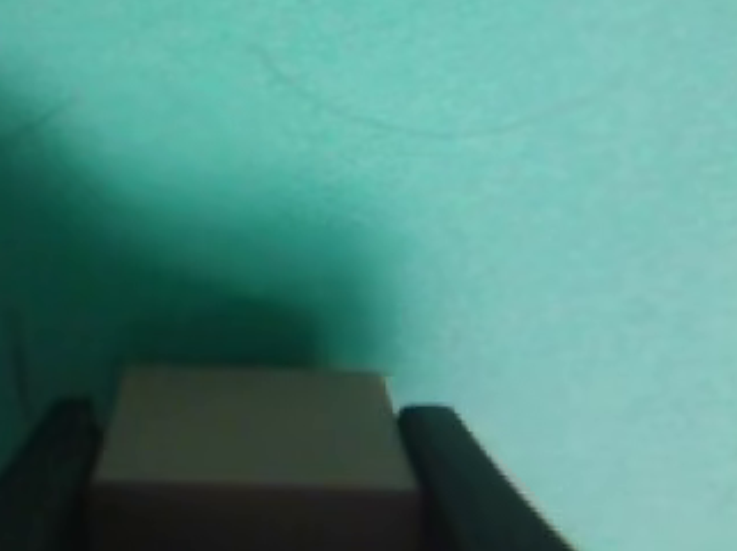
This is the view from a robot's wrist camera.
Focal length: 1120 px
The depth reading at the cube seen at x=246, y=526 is 101 mm.
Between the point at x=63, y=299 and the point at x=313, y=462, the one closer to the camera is the point at x=313, y=462.
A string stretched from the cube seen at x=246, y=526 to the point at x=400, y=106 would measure 57 mm.
